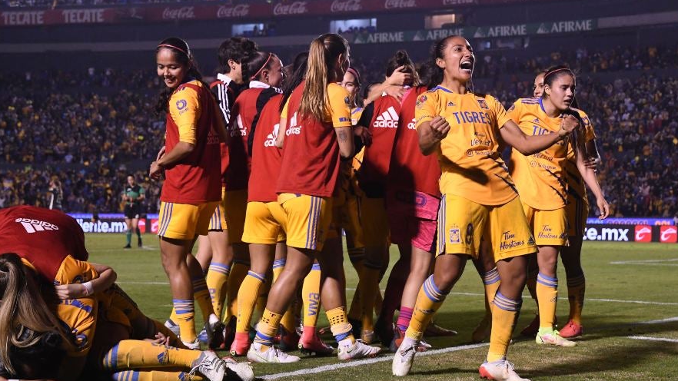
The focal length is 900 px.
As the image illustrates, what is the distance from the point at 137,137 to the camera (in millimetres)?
48322

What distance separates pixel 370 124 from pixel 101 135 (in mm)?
43806

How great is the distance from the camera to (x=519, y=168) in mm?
8167

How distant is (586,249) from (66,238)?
66.2 feet

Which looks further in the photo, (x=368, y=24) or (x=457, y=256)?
(x=368, y=24)

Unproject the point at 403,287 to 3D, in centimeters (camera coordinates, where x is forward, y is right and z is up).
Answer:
(773, 56, -84)

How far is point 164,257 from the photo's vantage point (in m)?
6.96

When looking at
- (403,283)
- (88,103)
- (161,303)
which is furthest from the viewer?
(88,103)

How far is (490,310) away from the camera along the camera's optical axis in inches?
305

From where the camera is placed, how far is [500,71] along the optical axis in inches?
1907

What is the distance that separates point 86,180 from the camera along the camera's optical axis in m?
44.1

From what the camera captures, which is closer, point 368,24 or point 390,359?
point 390,359

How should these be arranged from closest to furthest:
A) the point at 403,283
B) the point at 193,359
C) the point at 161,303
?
the point at 193,359 < the point at 403,283 < the point at 161,303

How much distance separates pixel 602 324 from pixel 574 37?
4237 centimetres

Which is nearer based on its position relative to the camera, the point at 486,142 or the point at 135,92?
the point at 486,142

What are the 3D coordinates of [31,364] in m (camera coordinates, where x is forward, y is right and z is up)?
(5.37, -1.84, -1.04)

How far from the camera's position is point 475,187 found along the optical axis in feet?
19.3

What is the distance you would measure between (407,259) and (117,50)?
172 feet

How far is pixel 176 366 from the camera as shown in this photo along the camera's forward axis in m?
5.76

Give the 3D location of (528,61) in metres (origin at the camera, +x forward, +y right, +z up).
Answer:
(48.29, 10.14, 6.93)

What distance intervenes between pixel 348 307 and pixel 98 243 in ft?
56.8

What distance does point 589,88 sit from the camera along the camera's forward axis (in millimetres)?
44903

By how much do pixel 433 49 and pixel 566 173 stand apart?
2.38 meters
